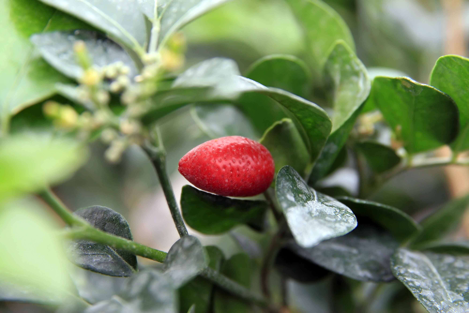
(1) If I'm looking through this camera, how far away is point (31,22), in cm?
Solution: 10
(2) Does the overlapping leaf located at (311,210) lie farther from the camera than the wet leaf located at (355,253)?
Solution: nope
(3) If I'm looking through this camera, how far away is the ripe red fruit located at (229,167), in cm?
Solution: 10
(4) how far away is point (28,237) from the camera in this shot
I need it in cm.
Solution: 7
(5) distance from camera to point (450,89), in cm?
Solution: 10
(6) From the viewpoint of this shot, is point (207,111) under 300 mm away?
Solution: yep
